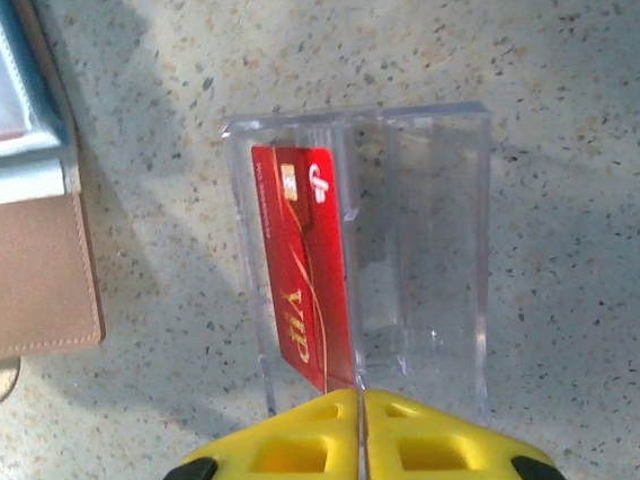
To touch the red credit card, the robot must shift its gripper 2.0 centimetres to the left, 3.2 centimetres up and 6.1 centimetres forward.
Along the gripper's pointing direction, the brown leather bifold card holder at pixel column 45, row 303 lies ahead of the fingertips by 7.0 centimetres.
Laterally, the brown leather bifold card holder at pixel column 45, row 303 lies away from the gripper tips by 11.8 centimetres to the left.
